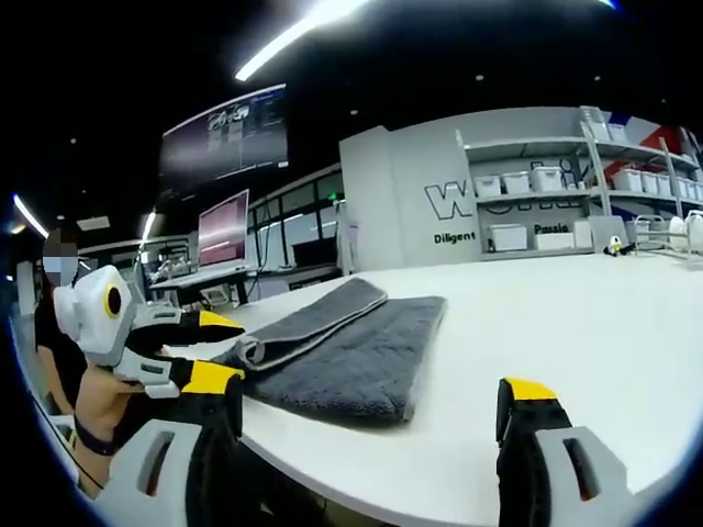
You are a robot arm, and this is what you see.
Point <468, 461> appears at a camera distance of 9.0 cm.
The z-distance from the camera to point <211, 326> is 18.7 cm.
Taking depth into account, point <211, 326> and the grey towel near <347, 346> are 15.7 cm apart.
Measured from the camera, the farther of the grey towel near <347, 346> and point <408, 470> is the grey towel near <347, 346>.
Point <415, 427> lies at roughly 13.2 cm from the camera.
